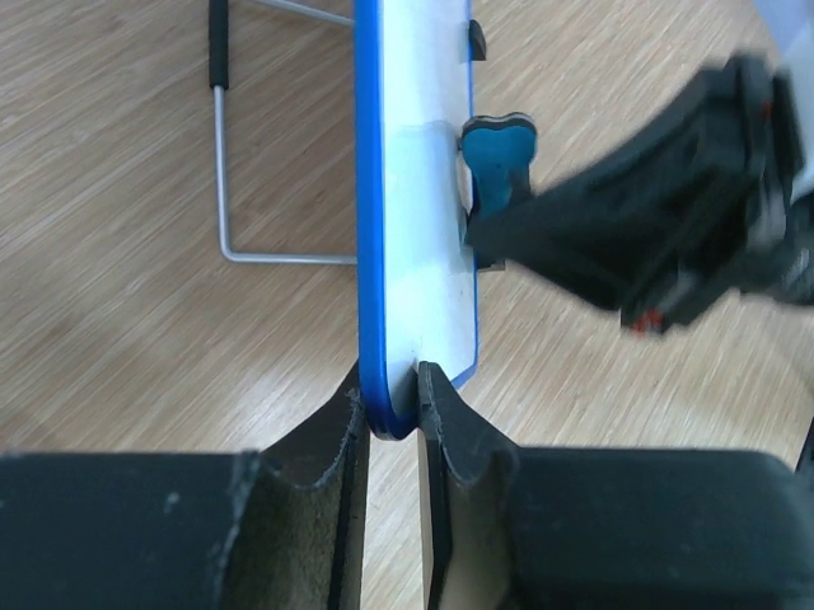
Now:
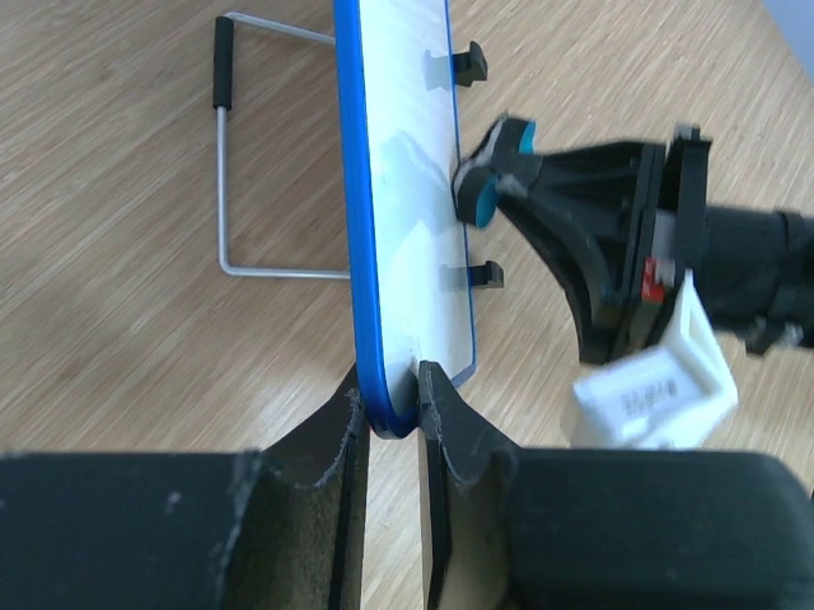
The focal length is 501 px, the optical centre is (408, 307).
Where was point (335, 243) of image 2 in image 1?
[340, 217]
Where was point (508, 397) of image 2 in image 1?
[502, 384]
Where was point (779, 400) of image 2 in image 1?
[758, 405]
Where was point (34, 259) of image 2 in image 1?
[31, 208]
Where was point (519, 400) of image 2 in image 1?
[513, 389]
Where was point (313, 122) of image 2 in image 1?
[324, 93]
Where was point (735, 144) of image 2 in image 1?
hidden
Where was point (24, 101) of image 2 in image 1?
[28, 43]
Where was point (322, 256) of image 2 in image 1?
[326, 228]
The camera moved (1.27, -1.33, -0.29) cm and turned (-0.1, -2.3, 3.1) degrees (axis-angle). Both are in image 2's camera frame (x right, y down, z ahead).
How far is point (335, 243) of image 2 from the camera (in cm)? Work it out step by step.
Match in image 1: (340, 217)
Lens distortion: small
Corrected for the turn = (340, 217) rotated by (0.1, 2.3, -3.1) degrees = (356, 220)
Shift in y = 220 - 243 = -23 px
Pixels from centre = 220 - 307 = -87 px
Depth = (focal length * move down - pixels from centre * move ahead) / shift = (501 * (-1.33) - (-87) * (-0.29)) / (-23) = (-666.33 - 25.23) / (-23) = -691.56 / (-23) = 30.1 cm
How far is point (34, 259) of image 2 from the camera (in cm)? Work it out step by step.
Match in image 1: (31, 208)
Lens distortion: small
Corrected for the turn = (31, 208) rotated by (0.1, 2.3, -3.1) degrees = (57, 229)
Shift in y = 229 - 259 = -30 px
Pixels from centre = 229 - 307 = -78 px
Depth = (focal length * move down - pixels from centre * move ahead) / shift = (501 * (-1.33) - (-78) * (-0.29)) / (-30) = (-666.33 - 22.62) / (-30) = -688.95 / (-30) = 23.0 cm
